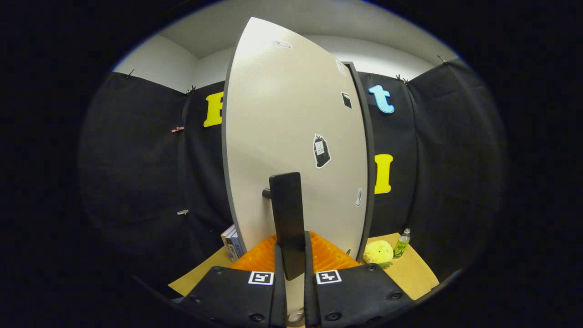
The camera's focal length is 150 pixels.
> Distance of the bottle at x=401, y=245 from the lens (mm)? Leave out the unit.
496
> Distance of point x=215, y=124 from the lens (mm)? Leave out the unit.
894
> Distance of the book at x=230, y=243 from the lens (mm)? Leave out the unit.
549
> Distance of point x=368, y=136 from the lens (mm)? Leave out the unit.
374
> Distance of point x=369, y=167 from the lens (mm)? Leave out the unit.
382
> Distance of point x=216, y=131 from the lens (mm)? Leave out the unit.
898
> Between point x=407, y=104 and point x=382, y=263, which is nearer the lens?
point x=382, y=263
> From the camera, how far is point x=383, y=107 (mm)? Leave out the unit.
874
